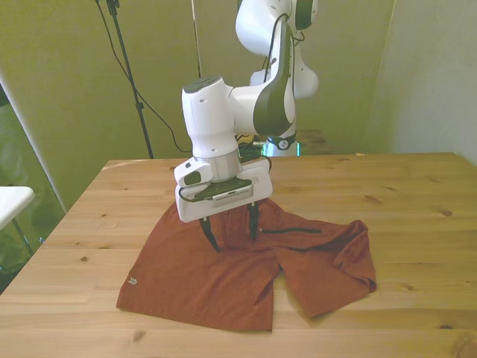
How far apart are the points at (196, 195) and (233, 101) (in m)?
0.194
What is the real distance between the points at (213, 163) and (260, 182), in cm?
11.9
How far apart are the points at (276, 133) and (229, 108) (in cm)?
9.9
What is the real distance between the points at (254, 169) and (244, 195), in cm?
5.6
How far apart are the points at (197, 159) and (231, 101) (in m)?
0.130
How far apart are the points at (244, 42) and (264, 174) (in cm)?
31.1
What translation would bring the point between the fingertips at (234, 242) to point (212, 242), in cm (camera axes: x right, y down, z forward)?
-4.6, -0.7, -3.1
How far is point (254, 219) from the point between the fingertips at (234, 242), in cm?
7.1
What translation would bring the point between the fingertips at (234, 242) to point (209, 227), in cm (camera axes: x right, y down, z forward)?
-5.0, -4.1, -4.5
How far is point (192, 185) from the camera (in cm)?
54.4
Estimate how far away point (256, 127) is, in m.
0.542
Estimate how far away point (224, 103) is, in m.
0.502
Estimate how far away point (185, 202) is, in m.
0.558
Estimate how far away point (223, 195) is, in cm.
57.9
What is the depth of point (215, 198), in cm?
57.7
